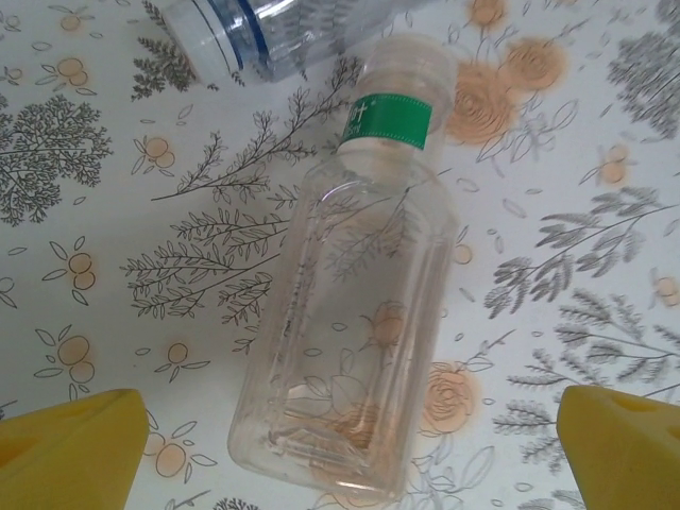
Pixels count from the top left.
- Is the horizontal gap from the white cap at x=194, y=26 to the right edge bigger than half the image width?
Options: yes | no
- yes
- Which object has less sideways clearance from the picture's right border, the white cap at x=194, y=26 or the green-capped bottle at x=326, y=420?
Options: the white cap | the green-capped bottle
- the green-capped bottle
